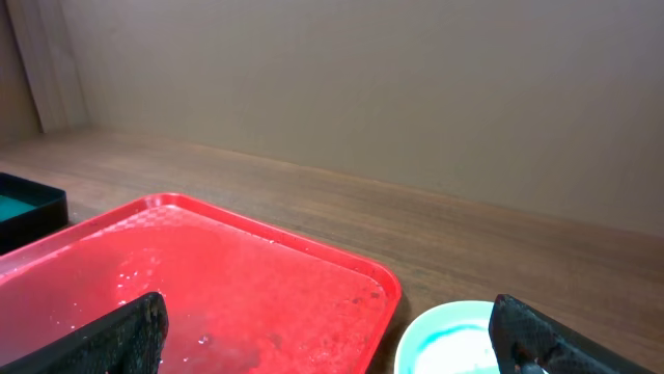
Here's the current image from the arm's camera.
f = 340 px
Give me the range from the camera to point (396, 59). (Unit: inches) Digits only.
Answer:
22.1
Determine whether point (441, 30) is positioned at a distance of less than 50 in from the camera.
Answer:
yes
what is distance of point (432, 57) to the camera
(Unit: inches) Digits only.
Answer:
21.2
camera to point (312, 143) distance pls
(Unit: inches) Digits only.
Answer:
27.1
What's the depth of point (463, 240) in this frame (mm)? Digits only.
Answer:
479
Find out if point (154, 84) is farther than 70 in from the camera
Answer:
no
